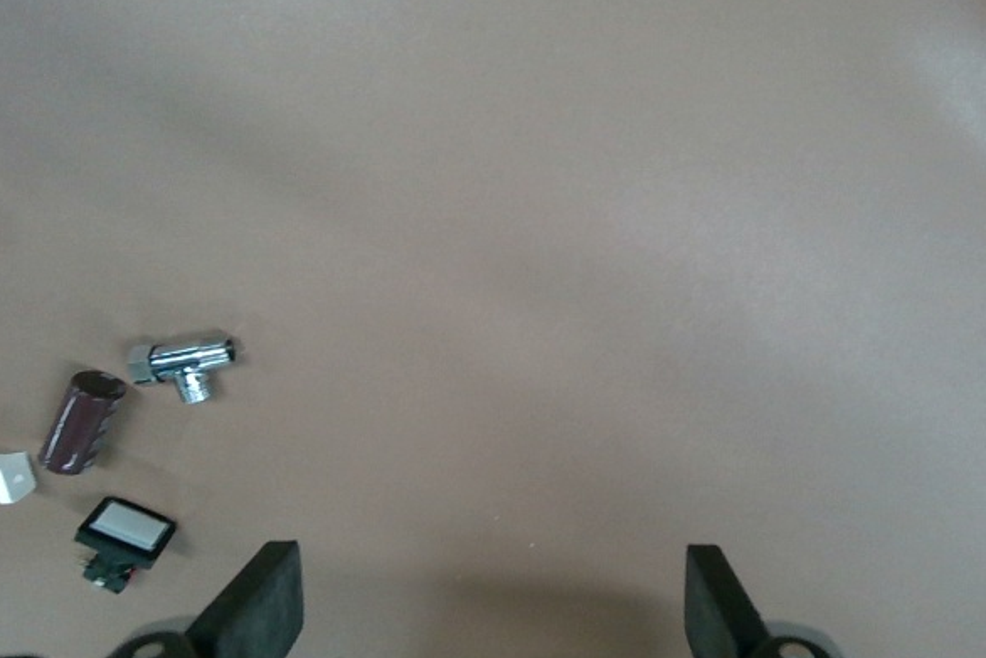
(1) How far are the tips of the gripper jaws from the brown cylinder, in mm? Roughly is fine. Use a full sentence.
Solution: Right now, the brown cylinder is 348 millimeters from the gripper tips.
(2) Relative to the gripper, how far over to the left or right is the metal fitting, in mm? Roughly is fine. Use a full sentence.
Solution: The sideways correction needed to align the end effector with the metal fitting is 202 millimeters to the left.
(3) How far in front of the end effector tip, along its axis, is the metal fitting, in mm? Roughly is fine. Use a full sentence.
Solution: Along where the gripper points, the separation between its tips and the metal fitting is 232 millimeters.
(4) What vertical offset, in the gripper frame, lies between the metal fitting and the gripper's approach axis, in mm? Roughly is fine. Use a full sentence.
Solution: Seen from the wrist camera, the metal fitting sits off the gripper axis vertically, at 23 millimeters up.
